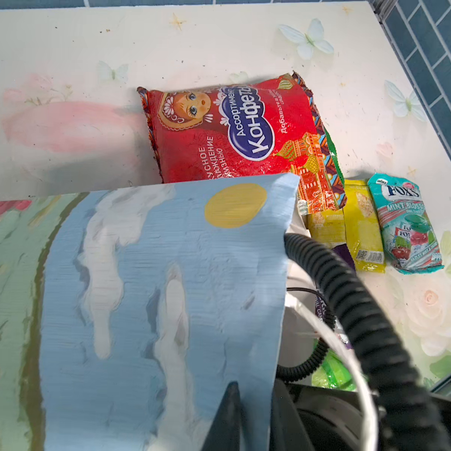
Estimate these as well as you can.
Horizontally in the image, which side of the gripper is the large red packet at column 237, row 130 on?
left
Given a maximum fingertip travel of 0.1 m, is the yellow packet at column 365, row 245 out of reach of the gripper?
yes
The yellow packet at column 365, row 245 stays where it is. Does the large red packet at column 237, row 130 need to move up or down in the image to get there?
down
